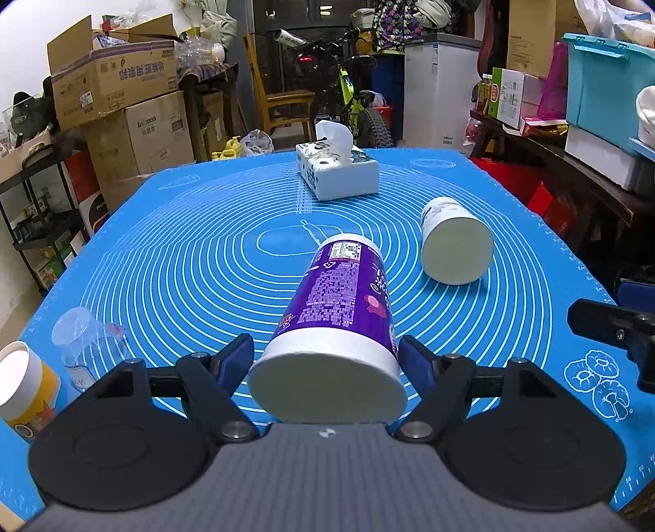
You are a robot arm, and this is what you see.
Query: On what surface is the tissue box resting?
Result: It is resting on a blue mat printed with white concentric lines.
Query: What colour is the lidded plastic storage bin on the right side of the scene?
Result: Teal blue
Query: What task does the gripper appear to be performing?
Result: The gripper appears to be grasping or handling a purple and white cup.
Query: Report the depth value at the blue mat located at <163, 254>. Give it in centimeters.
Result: ~33 cm
